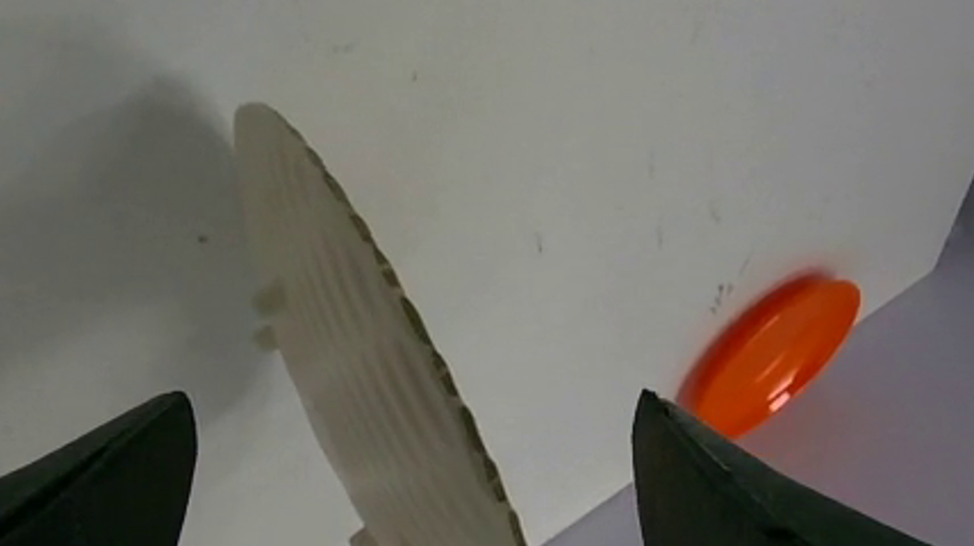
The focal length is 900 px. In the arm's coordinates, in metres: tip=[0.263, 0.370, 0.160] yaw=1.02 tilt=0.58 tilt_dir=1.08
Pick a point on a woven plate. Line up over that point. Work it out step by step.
Woven plate: pixel (376, 387)
Going straight down, the gripper lands at: (248, 197)
Error right in the image ≈ 0.006 m
Error up in the image ≈ -0.025 m
Image right, in the arm's axes = (cos(yaw), sin(yaw)) = (cos(1.02), sin(1.02)) = (0.523, 0.852)
Image up, in the arm's axes = (-sin(yaw), cos(yaw)) = (-0.852, 0.523)
Move = error right · image right + error up · image up = 0.006 · (0.523, 0.852) + (-0.025) · (-0.852, 0.523) = (0.024, -0.008) m
New position = tip + move = (0.263, 0.370) + (0.024, -0.008) = (0.287, 0.362) m
Distance to move = √(0.024² + (-0.008)²) = 0.025 m
Lined up before the move (within 0.02 m)? 0.025 ≥ 0.02, so no
